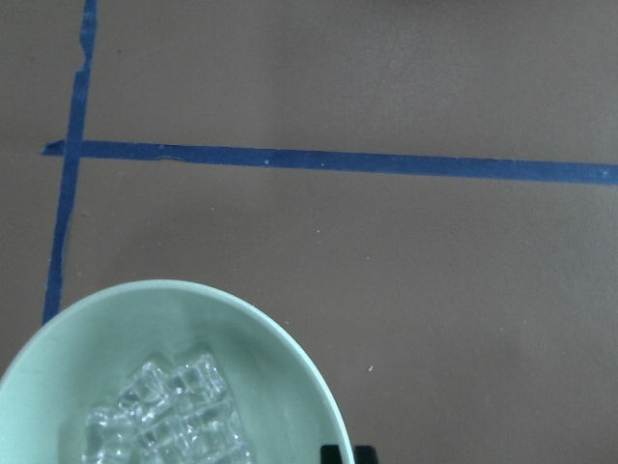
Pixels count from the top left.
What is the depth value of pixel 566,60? 22.6 cm
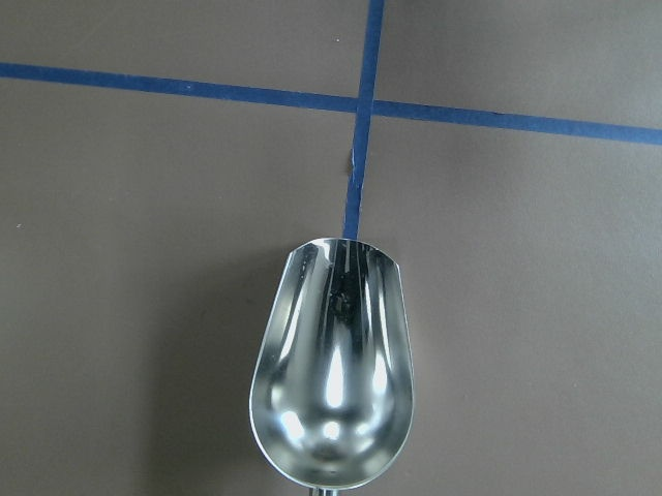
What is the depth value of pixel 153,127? 32.1 cm
